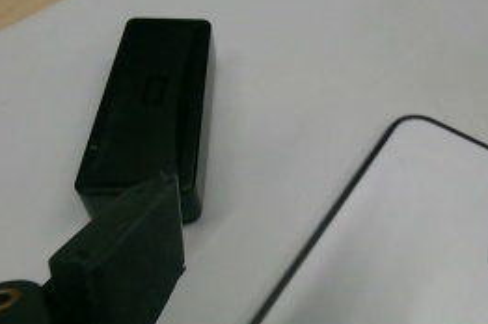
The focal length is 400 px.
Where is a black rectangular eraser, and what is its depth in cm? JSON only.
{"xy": [149, 133], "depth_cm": 18.3}
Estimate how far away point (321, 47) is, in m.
0.28
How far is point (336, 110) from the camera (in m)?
0.24
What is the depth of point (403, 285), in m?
0.17
